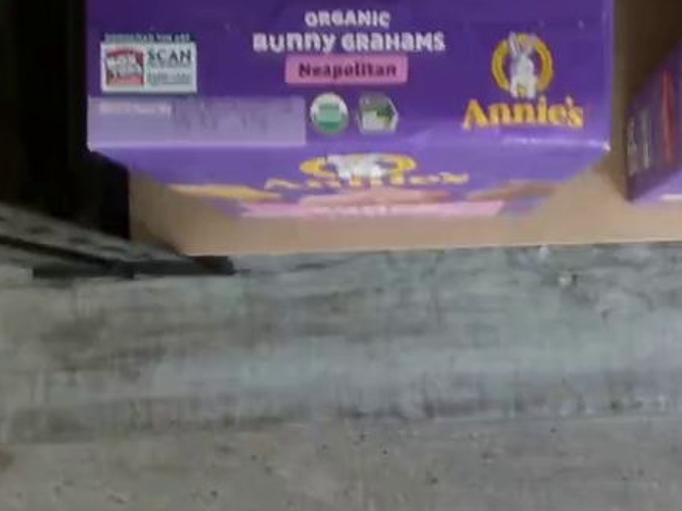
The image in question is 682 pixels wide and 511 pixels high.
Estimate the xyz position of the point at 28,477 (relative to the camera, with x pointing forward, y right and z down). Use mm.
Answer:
(523, -170, 121)

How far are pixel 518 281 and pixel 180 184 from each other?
24.5cm

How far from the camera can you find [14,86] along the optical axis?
395 millimetres

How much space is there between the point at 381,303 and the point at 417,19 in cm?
28.3

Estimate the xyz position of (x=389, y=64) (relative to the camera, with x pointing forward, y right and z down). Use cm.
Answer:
(24.2, 1.2, -4.9)

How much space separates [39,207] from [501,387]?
25.1 centimetres

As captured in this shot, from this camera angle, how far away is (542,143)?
242 mm

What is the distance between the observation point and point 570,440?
0.49 m

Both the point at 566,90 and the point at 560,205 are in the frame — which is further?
the point at 560,205

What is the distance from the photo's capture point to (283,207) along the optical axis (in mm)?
374

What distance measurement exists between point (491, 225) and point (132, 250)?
0.16 m

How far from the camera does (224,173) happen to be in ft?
0.94

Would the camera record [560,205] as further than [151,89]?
Yes

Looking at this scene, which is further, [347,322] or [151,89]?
[347,322]

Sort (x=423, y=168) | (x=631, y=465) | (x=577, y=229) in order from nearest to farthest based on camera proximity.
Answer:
(x=423, y=168) → (x=577, y=229) → (x=631, y=465)

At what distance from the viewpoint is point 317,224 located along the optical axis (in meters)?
0.44

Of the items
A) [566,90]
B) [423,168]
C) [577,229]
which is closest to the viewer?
[566,90]

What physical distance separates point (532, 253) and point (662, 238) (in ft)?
0.28

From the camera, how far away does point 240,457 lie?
512 mm

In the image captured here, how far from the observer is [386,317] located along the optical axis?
1.677ft

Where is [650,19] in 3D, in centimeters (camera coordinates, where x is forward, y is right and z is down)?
(44.0, 14.6, -11.1)

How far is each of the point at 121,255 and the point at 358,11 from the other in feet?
0.75

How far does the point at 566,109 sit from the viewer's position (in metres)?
0.24
